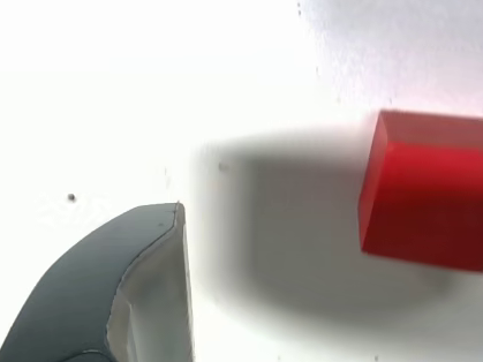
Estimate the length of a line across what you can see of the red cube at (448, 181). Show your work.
Physical size ≈ 5.2 cm
Edges: (433, 265), (460, 117)
Size in pixels = √((460 - 433)² + (265 - 117)²) = 150 px
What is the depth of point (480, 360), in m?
0.205
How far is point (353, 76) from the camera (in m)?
0.163
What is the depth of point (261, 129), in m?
0.182
